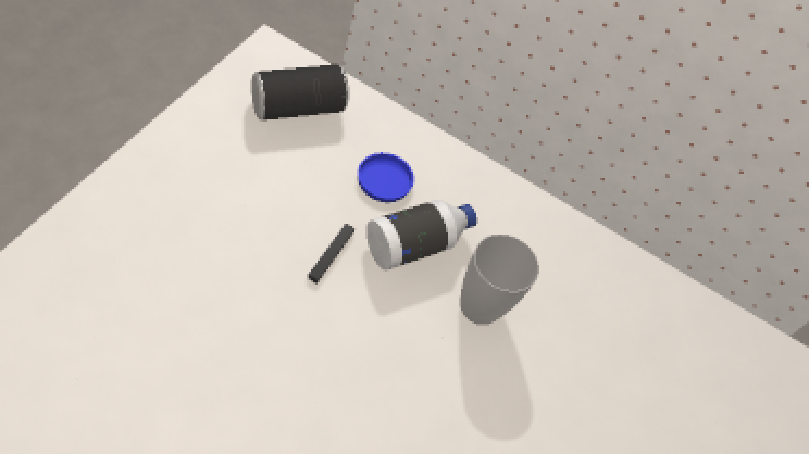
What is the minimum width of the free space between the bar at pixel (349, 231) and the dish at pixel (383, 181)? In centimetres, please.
5.7 cm

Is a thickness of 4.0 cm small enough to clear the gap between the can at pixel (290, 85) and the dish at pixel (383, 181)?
Yes

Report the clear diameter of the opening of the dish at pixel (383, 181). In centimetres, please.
7.0 cm

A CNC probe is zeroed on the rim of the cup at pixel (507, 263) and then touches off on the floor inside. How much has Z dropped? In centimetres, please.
10.0 cm

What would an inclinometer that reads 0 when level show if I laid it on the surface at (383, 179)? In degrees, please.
1°

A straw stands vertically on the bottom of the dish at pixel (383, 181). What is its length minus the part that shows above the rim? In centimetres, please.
1.0 cm

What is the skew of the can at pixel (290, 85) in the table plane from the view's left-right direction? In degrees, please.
17°

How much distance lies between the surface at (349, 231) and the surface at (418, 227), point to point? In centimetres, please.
9.4 cm

